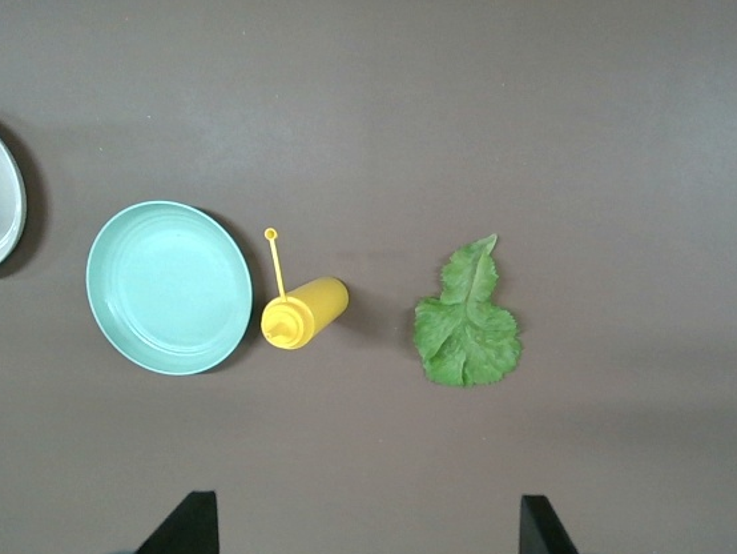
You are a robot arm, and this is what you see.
fingertip plane to the leaf: 16 in
fingertip plane to the yellow squeeze bottle: 11 in
lateral and vertical fingertip move to the yellow squeeze bottle: left: 3 in, then up: 1 in
the leaf L-R distance from jaws: right: 3 in
